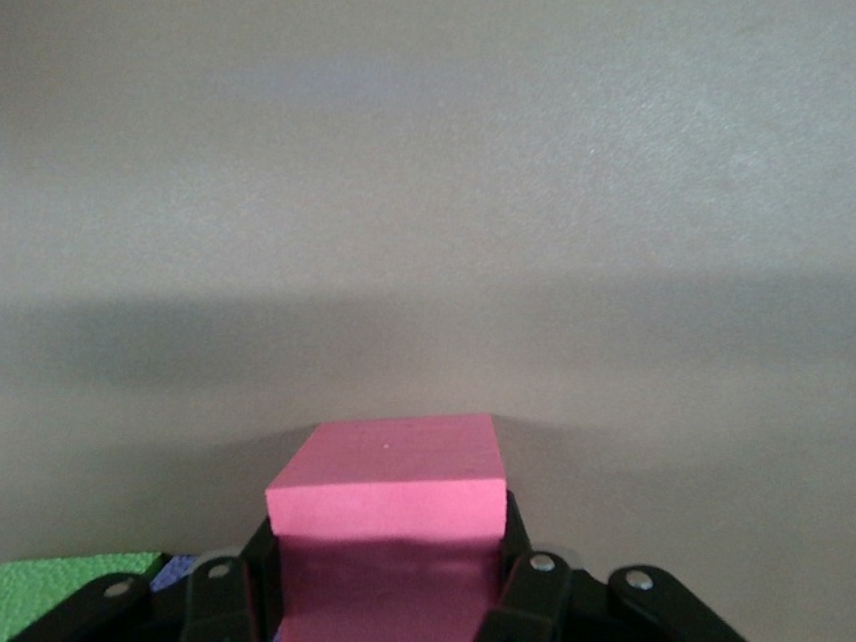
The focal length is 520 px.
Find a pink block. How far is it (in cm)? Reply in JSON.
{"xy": [388, 507], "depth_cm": 12.2}
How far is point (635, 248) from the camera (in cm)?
17.2
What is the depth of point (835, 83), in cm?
16.3
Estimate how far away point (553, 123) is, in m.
0.167
